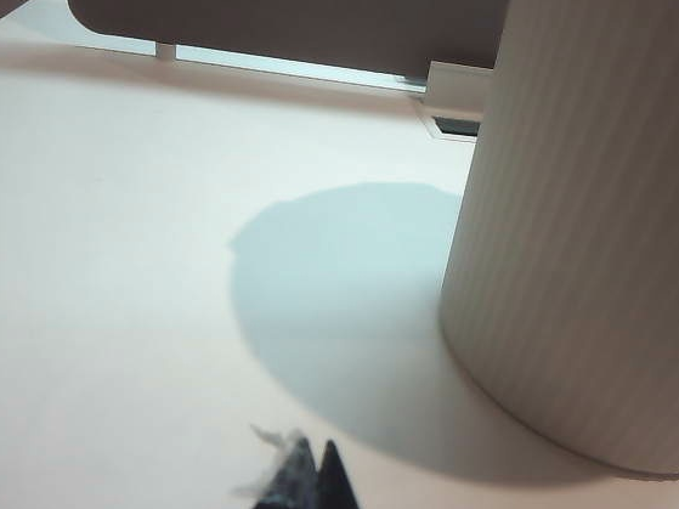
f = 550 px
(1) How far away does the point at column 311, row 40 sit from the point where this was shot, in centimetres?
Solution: 67.7
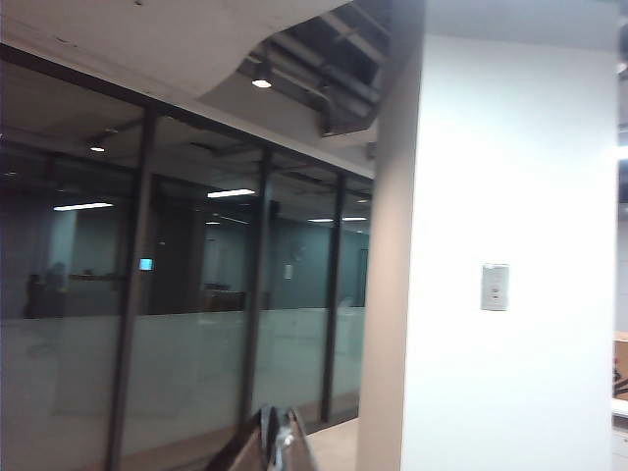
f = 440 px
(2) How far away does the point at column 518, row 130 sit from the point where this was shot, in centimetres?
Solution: 213.3
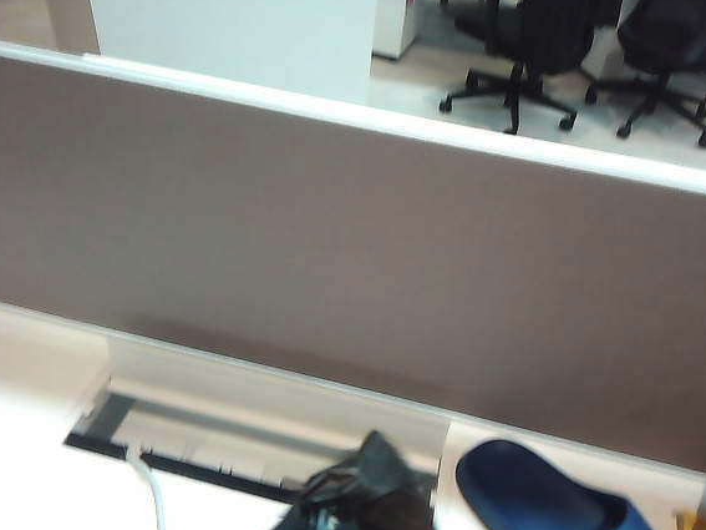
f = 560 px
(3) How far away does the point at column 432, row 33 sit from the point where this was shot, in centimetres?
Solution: 376.7
